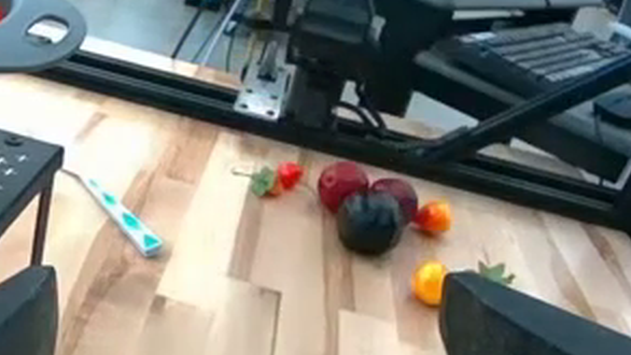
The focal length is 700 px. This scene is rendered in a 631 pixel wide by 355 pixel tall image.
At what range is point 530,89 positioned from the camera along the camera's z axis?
805mm

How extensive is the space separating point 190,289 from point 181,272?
16mm

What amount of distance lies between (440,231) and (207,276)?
0.219 meters

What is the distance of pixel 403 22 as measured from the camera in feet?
2.784

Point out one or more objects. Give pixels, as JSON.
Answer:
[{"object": "silver knife", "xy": [115, 214]}]

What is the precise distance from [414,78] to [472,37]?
0.079 m

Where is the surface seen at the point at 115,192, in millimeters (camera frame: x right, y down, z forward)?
(-141, 11, 474)

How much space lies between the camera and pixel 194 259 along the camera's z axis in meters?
0.430

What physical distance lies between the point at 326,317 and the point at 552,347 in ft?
1.132

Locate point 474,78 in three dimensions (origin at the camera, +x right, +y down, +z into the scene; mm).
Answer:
(174, -111, 829)

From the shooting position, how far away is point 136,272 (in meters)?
0.404

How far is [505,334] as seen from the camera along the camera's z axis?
0.311ft

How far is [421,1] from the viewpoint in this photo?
2.744ft

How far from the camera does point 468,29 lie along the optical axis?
0.877 meters

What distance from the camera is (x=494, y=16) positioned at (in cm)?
90.3
